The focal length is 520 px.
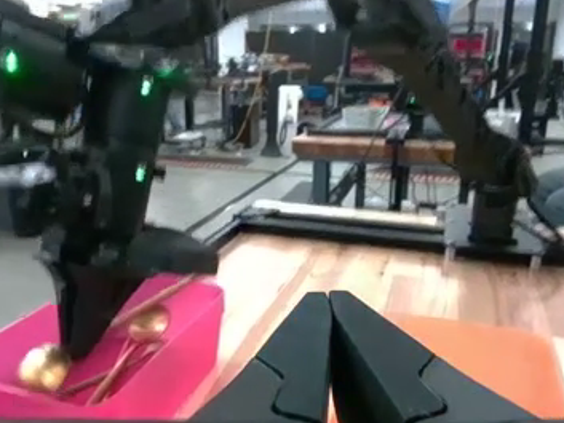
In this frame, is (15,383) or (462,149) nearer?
(15,383)

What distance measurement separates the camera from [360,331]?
0.084 m

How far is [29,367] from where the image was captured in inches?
13.94

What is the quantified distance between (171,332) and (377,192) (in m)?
2.967

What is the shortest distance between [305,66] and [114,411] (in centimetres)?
486.3

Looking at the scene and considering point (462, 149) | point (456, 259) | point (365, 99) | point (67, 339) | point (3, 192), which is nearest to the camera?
point (3, 192)

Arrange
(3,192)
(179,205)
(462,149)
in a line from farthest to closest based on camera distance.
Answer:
(179,205) > (462,149) > (3,192)

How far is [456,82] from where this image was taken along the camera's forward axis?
0.551 m

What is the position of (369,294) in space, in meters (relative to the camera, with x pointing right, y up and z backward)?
(0.101, -0.096, -0.592)

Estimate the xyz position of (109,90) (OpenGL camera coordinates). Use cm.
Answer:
(-11.4, 8.0, -34.5)

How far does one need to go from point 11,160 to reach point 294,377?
0.298m

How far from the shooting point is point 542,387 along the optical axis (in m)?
0.354

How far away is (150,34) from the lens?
1.107 ft

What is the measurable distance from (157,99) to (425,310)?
0.359 m

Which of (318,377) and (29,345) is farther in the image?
(29,345)

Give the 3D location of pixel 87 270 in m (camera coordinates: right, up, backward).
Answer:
(-0.129, -0.039, -0.343)

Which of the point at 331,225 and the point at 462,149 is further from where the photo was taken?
the point at 331,225

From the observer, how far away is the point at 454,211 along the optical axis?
2.709 feet

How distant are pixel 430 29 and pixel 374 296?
287 millimetres

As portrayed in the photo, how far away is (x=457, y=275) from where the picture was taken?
644 millimetres

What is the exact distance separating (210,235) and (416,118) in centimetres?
131.5

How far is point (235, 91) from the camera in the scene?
5393 mm

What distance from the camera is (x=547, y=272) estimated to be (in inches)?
25.77
